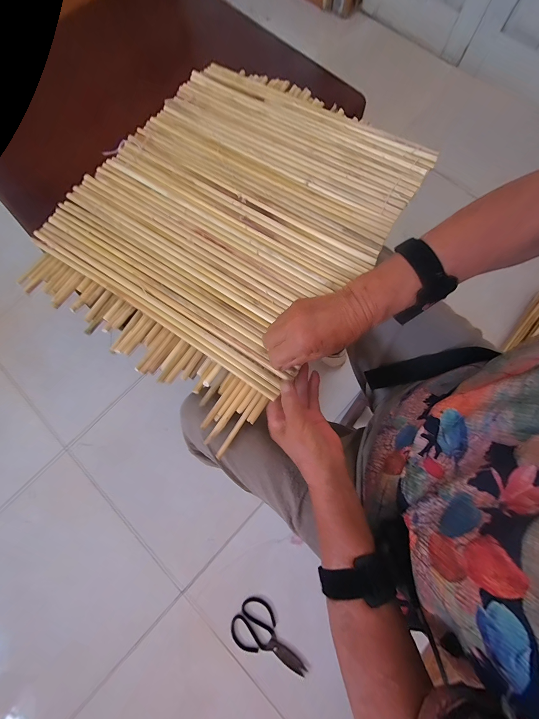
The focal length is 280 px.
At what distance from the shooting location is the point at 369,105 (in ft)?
3.464

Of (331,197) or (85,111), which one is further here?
(85,111)

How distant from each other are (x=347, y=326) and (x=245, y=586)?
736mm

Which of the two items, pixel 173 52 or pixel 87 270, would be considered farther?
pixel 173 52

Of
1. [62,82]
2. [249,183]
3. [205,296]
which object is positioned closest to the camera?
[205,296]

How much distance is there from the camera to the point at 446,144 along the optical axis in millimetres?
1040

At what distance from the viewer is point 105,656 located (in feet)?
2.147

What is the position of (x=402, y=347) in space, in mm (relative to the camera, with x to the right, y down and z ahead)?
(192, -17, 397)

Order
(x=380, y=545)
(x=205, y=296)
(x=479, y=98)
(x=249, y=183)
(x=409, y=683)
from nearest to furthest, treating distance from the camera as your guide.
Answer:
(x=409, y=683) < (x=380, y=545) < (x=205, y=296) < (x=249, y=183) < (x=479, y=98)

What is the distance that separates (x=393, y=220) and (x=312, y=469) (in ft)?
1.140

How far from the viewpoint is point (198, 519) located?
730 millimetres

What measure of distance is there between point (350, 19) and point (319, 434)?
152.4 cm

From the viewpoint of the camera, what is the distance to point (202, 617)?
2.222 feet

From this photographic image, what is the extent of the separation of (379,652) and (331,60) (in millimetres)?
1606

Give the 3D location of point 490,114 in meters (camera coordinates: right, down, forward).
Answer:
(0.725, -0.803, 0.904)

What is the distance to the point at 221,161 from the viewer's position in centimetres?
42.8

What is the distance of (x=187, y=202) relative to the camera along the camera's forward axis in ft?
1.351

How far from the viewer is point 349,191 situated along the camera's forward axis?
401 mm

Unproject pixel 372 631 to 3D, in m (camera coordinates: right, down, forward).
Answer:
(0.085, 0.223, 0.227)

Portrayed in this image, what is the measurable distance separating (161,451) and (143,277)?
1.851ft

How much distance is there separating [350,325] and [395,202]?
0.753ft

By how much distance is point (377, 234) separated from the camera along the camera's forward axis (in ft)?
1.249

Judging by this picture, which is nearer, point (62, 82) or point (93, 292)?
point (93, 292)
